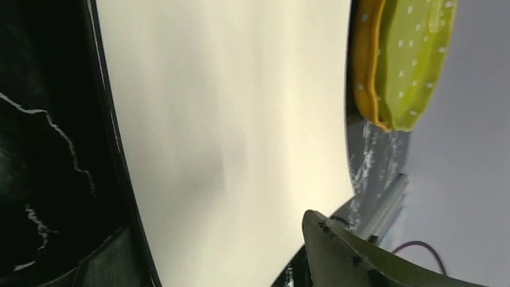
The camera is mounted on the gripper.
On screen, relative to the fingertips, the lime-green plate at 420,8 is higher.
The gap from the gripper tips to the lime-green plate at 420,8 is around 0.340 m.
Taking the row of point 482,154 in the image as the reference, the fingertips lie below it.
